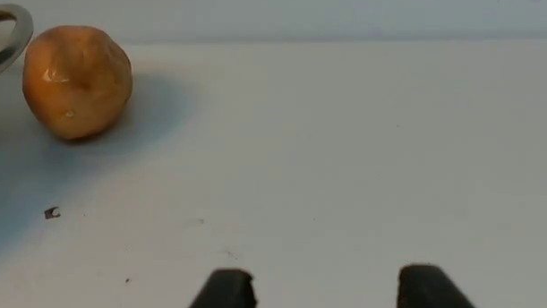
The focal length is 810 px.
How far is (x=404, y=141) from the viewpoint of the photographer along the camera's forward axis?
0.468 m

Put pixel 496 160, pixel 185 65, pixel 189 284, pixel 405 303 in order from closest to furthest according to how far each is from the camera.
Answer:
pixel 405 303
pixel 189 284
pixel 496 160
pixel 185 65

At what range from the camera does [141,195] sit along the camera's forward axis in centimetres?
44.5

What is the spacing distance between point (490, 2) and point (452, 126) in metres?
0.131

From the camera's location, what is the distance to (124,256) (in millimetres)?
403

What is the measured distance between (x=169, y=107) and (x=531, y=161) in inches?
8.88

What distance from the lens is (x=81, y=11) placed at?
1.981 ft

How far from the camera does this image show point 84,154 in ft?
1.586

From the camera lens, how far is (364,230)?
0.404 metres

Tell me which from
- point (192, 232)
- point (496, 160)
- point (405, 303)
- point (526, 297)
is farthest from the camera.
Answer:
point (496, 160)

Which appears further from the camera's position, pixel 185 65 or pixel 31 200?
pixel 185 65

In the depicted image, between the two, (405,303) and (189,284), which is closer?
(405,303)

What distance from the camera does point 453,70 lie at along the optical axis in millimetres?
535

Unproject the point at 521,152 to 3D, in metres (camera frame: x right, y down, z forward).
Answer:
(0.138, -0.001, 0.449)

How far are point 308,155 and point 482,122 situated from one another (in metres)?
0.107

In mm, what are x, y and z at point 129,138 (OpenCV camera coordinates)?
(-87, -10, 496)

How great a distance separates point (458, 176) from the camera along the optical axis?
0.436m

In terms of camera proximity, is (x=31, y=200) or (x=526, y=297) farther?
(x=31, y=200)

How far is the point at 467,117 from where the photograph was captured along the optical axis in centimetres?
48.5

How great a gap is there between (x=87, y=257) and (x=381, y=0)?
28.4cm

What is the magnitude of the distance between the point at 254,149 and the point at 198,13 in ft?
0.530

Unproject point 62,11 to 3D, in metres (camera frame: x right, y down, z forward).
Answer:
(-0.157, -0.106, 0.606)

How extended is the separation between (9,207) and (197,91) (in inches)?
5.83
